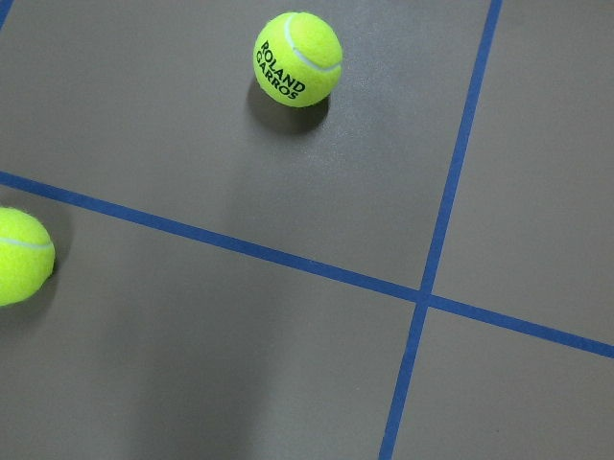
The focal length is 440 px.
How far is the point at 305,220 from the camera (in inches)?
14.23

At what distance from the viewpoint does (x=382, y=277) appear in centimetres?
36.0

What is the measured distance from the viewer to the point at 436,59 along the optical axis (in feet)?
1.268

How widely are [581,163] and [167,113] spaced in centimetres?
35.6

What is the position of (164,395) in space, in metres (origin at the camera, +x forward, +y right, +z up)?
(0.338, -0.109, -0.128)

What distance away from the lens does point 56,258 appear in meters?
0.345

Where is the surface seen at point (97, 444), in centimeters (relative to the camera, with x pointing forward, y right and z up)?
(33.0, -15.7, -16.2)

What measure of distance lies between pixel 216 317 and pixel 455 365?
0.637 ft

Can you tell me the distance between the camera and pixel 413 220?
1.205 ft

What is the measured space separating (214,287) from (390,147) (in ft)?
0.612

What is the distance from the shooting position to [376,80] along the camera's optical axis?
14.98 inches

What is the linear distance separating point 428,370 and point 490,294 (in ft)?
0.265

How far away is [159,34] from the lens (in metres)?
0.373

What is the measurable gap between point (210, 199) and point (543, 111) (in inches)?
11.70

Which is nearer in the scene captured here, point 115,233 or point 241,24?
point 115,233

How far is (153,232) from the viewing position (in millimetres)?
352

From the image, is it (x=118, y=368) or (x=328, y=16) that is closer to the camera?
(x=118, y=368)

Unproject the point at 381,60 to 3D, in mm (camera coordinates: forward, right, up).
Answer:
(383, 64, 145)

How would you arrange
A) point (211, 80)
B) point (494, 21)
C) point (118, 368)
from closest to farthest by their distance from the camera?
point (118, 368) → point (211, 80) → point (494, 21)

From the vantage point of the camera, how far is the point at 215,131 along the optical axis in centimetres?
36.6

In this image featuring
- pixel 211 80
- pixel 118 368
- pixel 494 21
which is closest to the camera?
pixel 118 368

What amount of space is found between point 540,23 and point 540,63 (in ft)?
0.127
